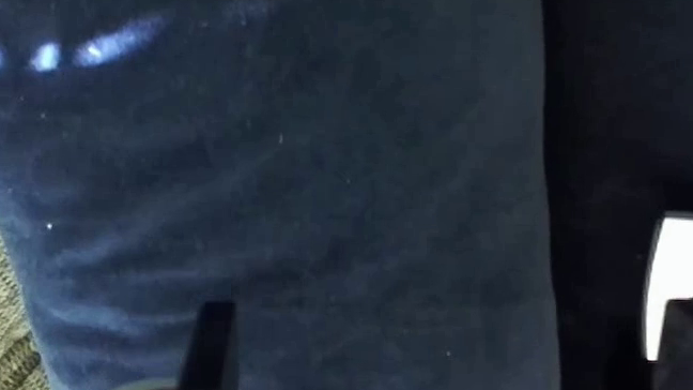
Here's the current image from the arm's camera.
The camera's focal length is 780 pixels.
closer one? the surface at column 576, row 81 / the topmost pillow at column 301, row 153 The topmost pillow at column 301, row 153, it seems.
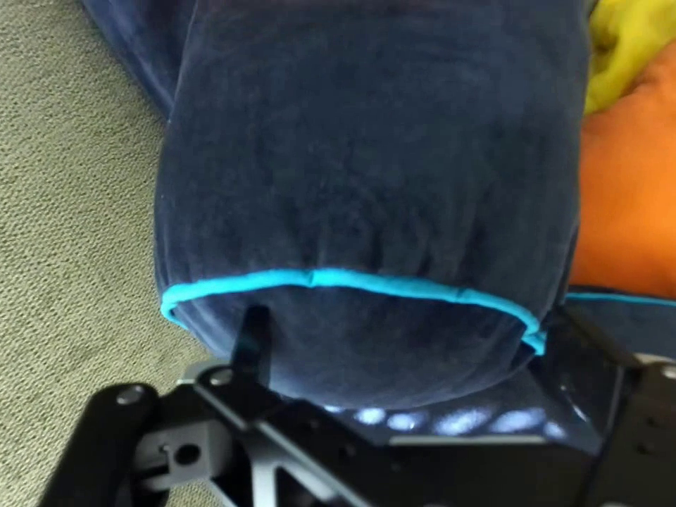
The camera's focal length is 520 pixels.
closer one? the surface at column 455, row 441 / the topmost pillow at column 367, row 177 The surface at column 455, row 441, it seems.
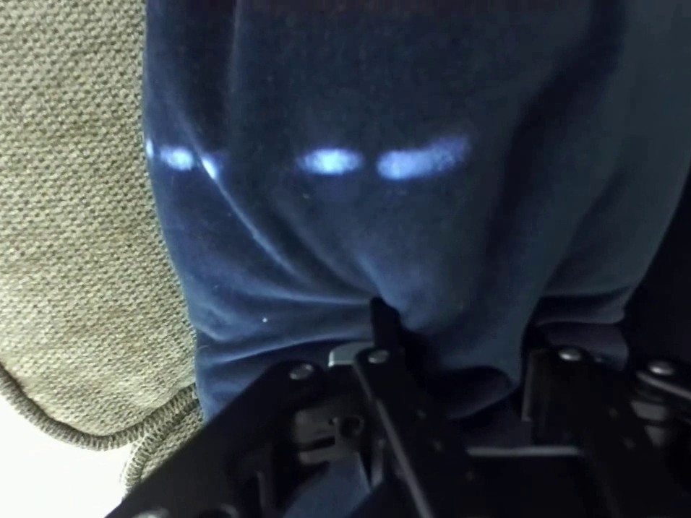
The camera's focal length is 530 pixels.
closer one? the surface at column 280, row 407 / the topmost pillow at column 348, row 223 The surface at column 280, row 407, it seems.
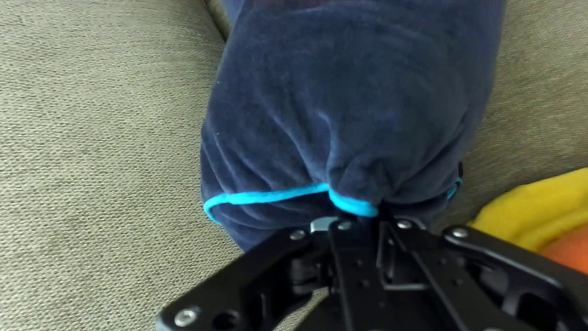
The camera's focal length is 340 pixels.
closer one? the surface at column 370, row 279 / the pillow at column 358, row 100 The surface at column 370, row 279, it seems.
